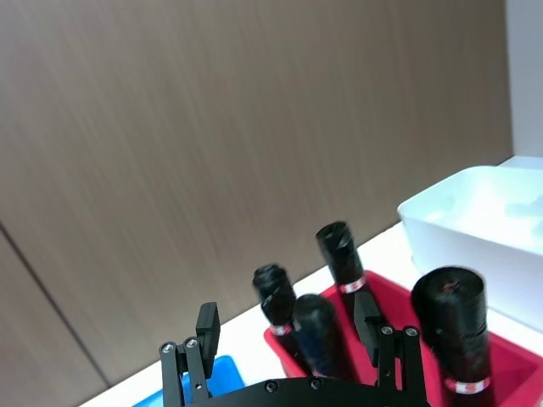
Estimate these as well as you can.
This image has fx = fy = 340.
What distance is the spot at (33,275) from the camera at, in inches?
Its depth is about 17.5 in.

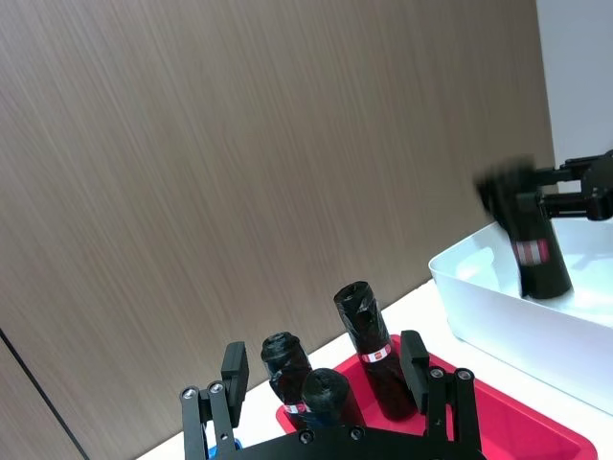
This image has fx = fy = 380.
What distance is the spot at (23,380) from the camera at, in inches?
Its depth is about 17.5 in.

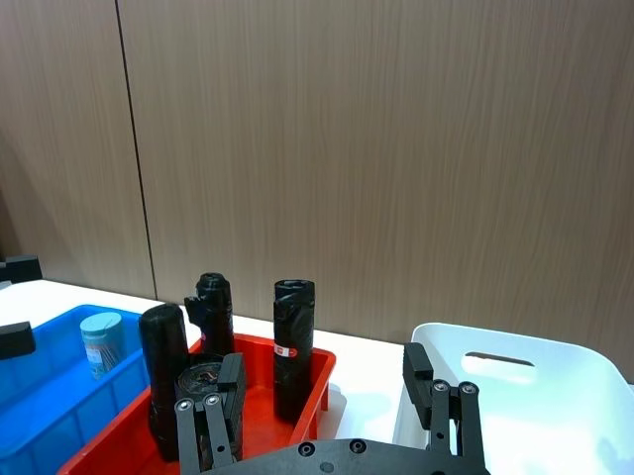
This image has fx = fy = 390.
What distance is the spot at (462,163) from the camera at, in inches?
Its depth is about 20.1 in.

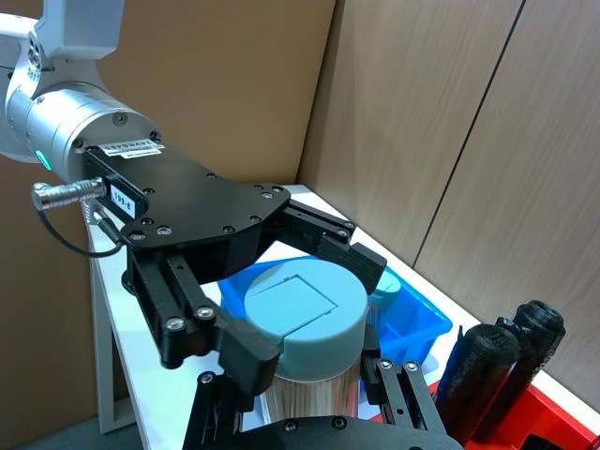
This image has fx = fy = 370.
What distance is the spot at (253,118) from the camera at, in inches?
Its depth is about 31.3 in.

